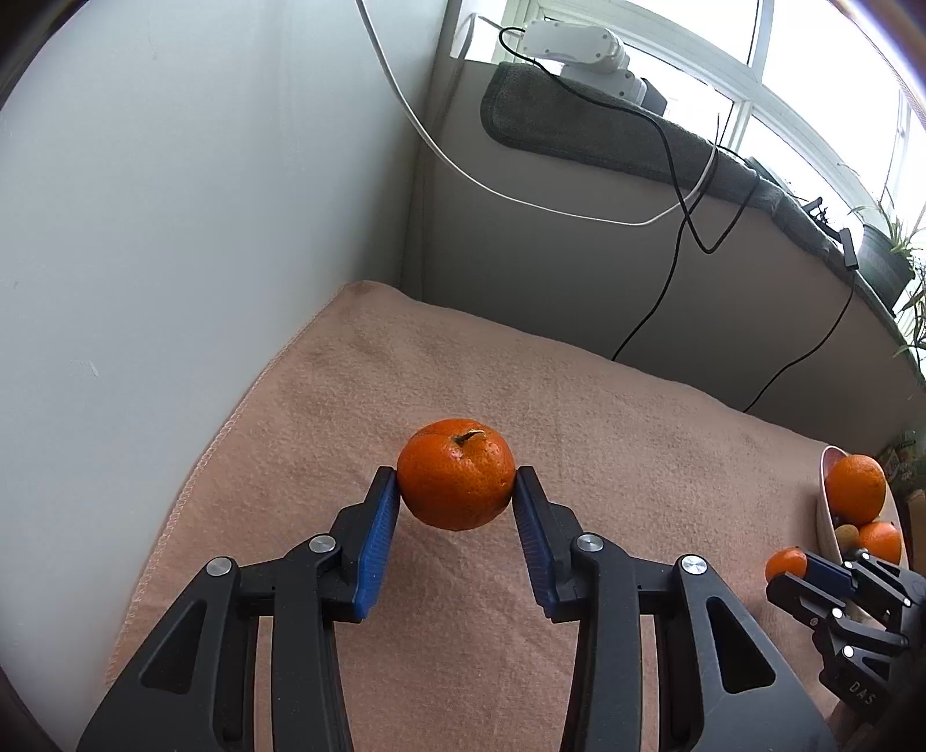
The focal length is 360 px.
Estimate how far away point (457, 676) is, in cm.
9.7
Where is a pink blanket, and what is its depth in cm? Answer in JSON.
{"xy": [579, 417], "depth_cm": 19.8}
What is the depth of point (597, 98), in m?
0.222
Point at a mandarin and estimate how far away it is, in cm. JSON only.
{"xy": [456, 473], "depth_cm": 10.4}
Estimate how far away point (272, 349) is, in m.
0.172
